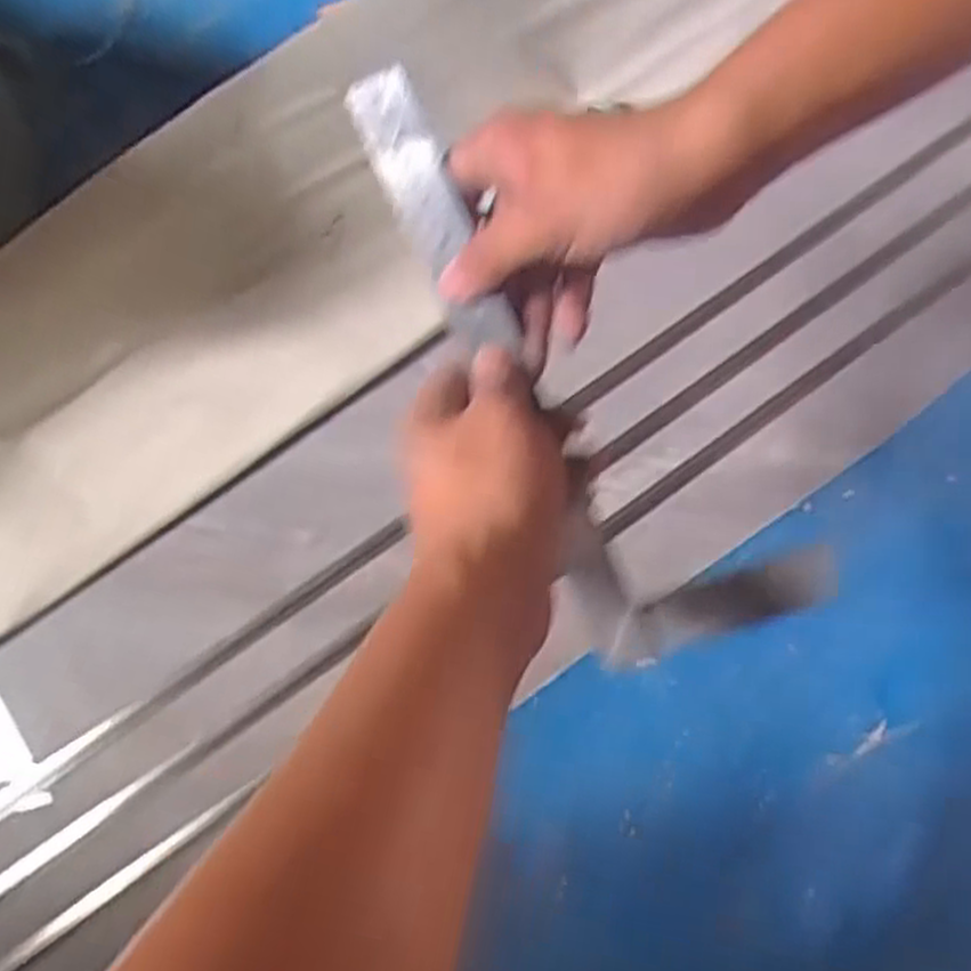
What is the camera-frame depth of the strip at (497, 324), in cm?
41.3
